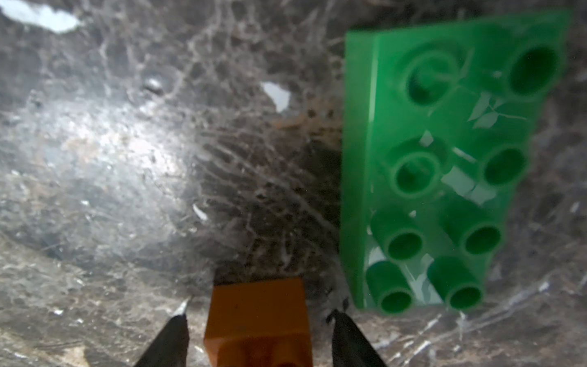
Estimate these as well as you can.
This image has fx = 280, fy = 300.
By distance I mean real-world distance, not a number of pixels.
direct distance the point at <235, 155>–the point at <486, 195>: 2 in
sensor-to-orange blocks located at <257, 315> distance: 3 in
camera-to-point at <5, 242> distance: 3 in
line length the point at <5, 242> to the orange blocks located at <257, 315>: 3 in
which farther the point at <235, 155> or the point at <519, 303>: The point at <519, 303>
